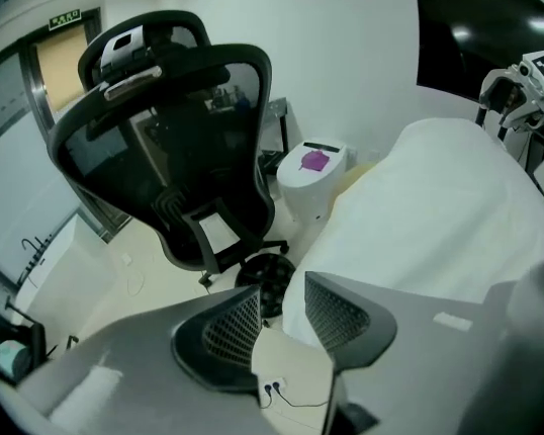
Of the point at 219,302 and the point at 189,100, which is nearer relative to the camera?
the point at 219,302

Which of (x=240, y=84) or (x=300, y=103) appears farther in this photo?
(x=300, y=103)

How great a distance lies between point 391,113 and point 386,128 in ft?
0.398

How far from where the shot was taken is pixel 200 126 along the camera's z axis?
289 mm

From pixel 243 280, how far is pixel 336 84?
1431 mm

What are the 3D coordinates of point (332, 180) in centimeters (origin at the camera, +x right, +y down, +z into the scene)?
(39.2, -23.8, 92.9)

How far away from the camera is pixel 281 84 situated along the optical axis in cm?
100.1

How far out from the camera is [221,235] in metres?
0.504

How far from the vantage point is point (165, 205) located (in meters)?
0.427

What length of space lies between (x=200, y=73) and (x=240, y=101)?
0.352 ft

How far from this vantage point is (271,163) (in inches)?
51.41

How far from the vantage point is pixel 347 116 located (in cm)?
94.7

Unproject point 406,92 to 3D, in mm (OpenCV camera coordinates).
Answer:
(886, -805, 586)

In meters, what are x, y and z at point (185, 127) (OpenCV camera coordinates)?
(-0.189, -0.187, 0.272)

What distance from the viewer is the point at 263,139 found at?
1.466 meters

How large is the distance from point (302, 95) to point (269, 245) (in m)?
1.201

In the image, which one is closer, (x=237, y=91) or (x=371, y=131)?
(x=237, y=91)

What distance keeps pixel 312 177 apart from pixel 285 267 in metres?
0.545

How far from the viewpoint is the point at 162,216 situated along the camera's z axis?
44.3cm

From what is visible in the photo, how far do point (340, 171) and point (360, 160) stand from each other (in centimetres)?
38.5

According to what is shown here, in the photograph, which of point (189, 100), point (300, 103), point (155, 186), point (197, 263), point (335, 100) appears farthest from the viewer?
point (300, 103)

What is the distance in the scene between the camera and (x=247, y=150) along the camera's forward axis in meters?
0.400

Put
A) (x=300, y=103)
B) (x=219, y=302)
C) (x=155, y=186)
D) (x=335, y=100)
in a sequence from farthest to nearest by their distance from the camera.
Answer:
(x=300, y=103)
(x=335, y=100)
(x=155, y=186)
(x=219, y=302)
